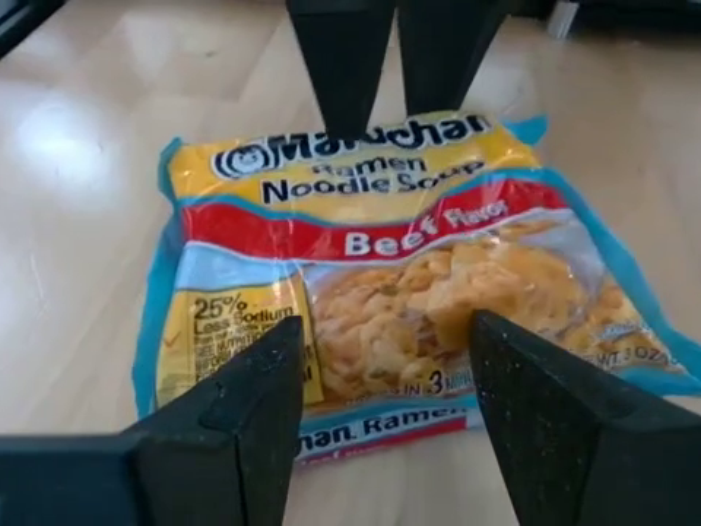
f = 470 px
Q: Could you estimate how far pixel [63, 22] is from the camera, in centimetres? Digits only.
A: 26.8
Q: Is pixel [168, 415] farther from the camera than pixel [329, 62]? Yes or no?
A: No.
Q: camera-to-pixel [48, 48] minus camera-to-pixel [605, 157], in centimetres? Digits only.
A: 5.2
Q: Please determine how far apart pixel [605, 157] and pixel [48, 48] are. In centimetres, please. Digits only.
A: 28.4
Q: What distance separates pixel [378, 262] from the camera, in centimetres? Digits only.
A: 12.8
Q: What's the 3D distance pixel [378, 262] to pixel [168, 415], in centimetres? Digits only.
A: 7.5
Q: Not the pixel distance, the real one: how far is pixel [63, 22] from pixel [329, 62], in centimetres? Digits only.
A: 22.1
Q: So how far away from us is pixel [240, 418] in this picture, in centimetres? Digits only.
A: 6.3
